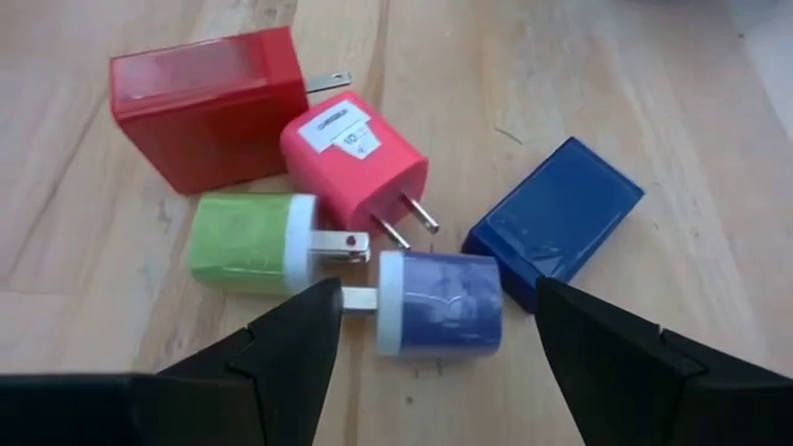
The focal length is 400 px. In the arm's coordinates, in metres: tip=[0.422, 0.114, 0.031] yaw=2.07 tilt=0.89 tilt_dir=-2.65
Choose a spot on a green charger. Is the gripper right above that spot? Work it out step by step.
Green charger: pixel (252, 242)
Spot straight below the gripper: (437, 293)
Error right in the image ≈ -0.051 m
Error up in the image ≈ 0.012 m
Image right, in the arm's axes = (cos(yaw), sin(yaw)) = (cos(2.07), sin(2.07)) = (-0.479, 0.878)
Image up, in the arm's axes = (-sin(yaw), cos(yaw)) = (-0.878, -0.479)
Move = error right · image right + error up · image up = -0.051 · (-0.479, 0.878) + 0.012 · (-0.878, -0.479) = (0.014, -0.051) m
Goal = tip + move = (0.422, 0.114) + (0.014, -0.051) = (0.436, 0.063) m
Length of the move = √(0.014² + (-0.051)²) = 0.053 m
Lined up (within 0.02 m)? 0.053 ≥ 0.02, so no
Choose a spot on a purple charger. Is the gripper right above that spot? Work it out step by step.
Purple charger: pixel (441, 304)
Spot straight below the gripper: (437, 293)
Error right in the image ≈ 0.001 m
Error up in the image ≈ -0.004 m
Image right, in the arm's axes = (cos(yaw), sin(yaw)) = (cos(2.07), sin(2.07)) = (-0.479, 0.878)
Image up, in the arm's axes = (-sin(yaw), cos(yaw)) = (-0.878, -0.479)
Move = error right · image right + error up · image up = 0.001 · (-0.479, 0.878) + (-0.004) · (-0.878, -0.479) = (0.003, 0.003) m
Goal = tip + move = (0.422, 0.114) + (0.003, 0.003) = (0.425, 0.117) m
Length of the move = √(0.003² + 0.003²) = 0.004 m
Lined up (within 0.02 m)? 0.004 < 0.02, so yes
